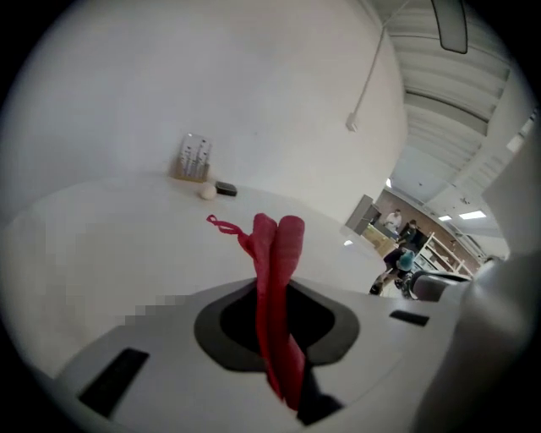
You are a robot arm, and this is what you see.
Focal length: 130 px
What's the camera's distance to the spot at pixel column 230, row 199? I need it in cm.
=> 36 cm
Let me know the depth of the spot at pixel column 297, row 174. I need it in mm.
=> 595 mm
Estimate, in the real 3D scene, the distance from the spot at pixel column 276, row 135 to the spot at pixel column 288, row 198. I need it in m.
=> 0.30 m
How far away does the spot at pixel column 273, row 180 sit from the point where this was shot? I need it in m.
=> 0.55 m
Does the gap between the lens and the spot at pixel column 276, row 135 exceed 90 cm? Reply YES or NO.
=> NO
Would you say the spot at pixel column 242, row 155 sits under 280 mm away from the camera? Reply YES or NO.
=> NO
